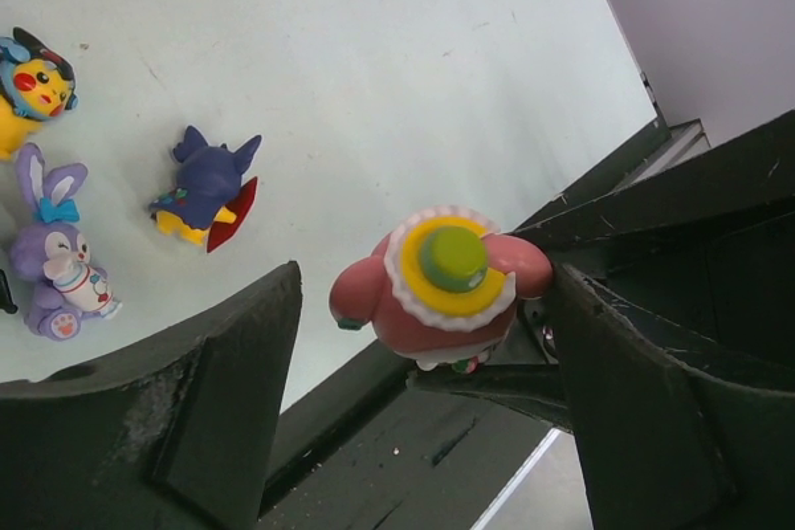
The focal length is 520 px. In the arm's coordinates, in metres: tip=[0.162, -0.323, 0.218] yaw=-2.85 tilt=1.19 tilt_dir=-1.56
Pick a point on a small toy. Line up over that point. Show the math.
Small toy: pixel (440, 285)
Spot straight below the gripper: (422, 277)
Gap right in the image ≈ -0.011 m (measured parallel to the ground, though from here the point appears right of the landing spot)
Gap up in the image ≈ -0.005 m
Image right, in the arm's axes = (cos(yaw), sin(yaw)) = (cos(-2.85), sin(-2.85)) = (-0.958, -0.287)
Image up, in the arm's axes = (-sin(yaw), cos(yaw)) = (0.287, -0.958)
Move = gap right × image right + gap up × image up = -0.011 × (-0.958, -0.287) + (-0.005) × (0.287, -0.958) = (0.009, 0.008) m
Target = tip + move = (0.162, -0.323) + (0.009, 0.008) = (0.171, -0.315) m
Length of the move = √(0.009² + 0.008²) = 0.012 m
Lined up to begin with (within 0.02 m)? 0.012 < 0.02, so yes
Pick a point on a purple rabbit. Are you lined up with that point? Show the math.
Purple rabbit: pixel (51, 255)
Spot straight below the gripper: (422, 277)
Gap right in the image ≈ -0.095 m
Gap up in the image ≈ 0.021 m
Image right, in the arm's axes = (cos(yaw), sin(yaw)) = (cos(-2.85), sin(-2.85)) = (-0.958, -0.287)
Image up, in the arm's axes = (-sin(yaw), cos(yaw)) = (0.287, -0.958)
Move = gap right × image right + gap up × image up = -0.095 × (-0.958, -0.287) + 0.021 × (0.287, -0.958) = (0.097, 0.007) m
Target = tip + move = (0.162, -0.323) + (0.097, 0.007) = (0.259, -0.316) m
Length of the move = √(0.097² + 0.007²) = 0.097 m
Lined up (within 0.02 m)? 0.097 ≥ 0.02, so no
